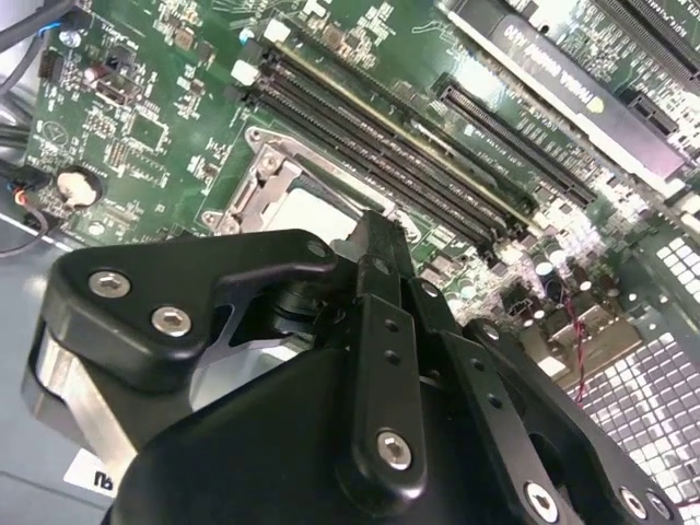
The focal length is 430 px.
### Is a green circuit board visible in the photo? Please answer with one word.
Yes

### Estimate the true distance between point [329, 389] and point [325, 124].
That's roughly 15.1cm.

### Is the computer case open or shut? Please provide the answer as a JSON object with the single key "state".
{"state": "open"}

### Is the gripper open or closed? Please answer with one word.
Closed

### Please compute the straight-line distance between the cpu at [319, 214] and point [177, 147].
Best guess: 7.9cm.

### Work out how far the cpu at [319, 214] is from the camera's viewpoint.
22.2cm from the camera.

